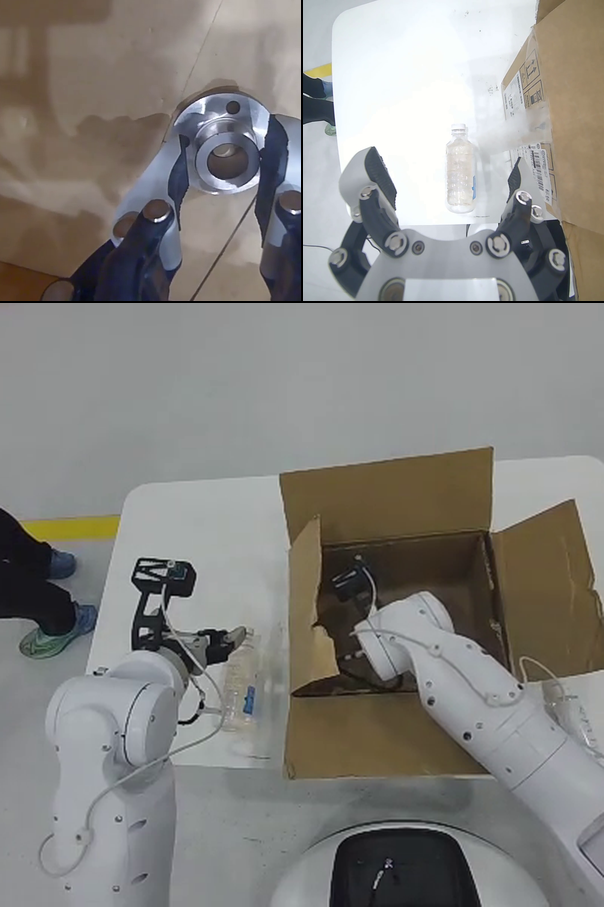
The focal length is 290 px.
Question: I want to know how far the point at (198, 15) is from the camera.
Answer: Looking through the camera, the point at (198, 15) is about 121 mm away.

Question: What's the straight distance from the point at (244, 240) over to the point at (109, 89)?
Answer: A straight line from the point at (244, 240) to the point at (109, 89) would be 116 mm long.

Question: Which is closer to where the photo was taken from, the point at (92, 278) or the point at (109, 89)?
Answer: Of the point at (92, 278) and the point at (109, 89), nearest the camera position is the point at (92, 278).

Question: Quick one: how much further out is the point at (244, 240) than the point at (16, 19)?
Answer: Relative to the camera, the point at (244, 240) is deeper than the point at (16, 19) by 34 mm.

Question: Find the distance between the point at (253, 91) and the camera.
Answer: The estimated depth of the point at (253, 91) from the camera is 131 mm.

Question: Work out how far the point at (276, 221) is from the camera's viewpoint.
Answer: Seen from the camera, the point at (276, 221) lies at a depth of 79 mm.

